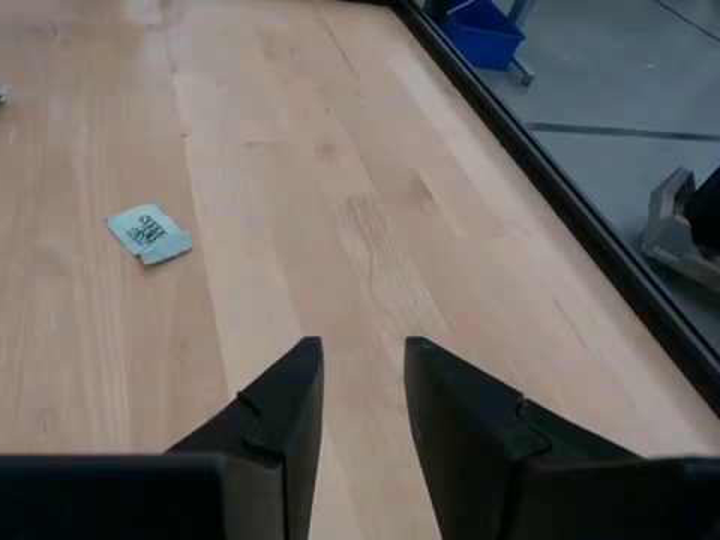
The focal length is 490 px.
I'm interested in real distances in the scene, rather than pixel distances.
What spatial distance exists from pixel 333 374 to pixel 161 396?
90 millimetres

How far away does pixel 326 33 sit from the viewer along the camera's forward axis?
544 millimetres

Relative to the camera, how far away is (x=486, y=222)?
39.3 centimetres

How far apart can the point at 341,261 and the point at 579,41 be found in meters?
3.621

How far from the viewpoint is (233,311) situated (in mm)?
268

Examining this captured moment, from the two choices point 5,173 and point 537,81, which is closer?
point 5,173

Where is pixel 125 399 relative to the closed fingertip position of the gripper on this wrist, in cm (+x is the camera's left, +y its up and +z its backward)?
(11.1, -4.2, -10.9)

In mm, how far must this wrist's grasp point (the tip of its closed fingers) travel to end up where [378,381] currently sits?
164

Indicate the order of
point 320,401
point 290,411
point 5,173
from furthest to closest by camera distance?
point 5,173 > point 320,401 > point 290,411

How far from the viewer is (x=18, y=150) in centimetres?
29.9

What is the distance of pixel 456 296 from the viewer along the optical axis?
330mm

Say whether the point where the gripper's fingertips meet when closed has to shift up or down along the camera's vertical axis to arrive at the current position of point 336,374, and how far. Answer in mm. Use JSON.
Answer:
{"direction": "down", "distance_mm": 37}

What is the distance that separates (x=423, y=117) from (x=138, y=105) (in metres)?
0.260

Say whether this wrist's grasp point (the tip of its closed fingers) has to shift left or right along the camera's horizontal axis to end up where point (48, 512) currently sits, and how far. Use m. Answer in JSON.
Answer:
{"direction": "left", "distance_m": 0.023}

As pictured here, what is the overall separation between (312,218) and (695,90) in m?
3.755

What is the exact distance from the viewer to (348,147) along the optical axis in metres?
0.408

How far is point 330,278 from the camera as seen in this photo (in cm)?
30.6

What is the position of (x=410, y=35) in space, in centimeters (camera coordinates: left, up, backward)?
(-6.0, 28.9, -60.7)

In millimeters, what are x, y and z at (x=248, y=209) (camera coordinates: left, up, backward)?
(77, 41, -325)

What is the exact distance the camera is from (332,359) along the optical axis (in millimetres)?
268

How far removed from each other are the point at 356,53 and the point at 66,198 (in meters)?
0.359

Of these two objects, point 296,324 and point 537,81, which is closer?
point 296,324

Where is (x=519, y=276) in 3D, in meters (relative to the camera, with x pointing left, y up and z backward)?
(-0.114, -0.005, -0.362)

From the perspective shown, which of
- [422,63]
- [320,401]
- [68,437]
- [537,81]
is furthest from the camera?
[537,81]

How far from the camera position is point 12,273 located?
24.2 centimetres

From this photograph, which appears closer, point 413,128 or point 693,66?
point 413,128

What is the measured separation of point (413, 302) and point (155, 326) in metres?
0.157
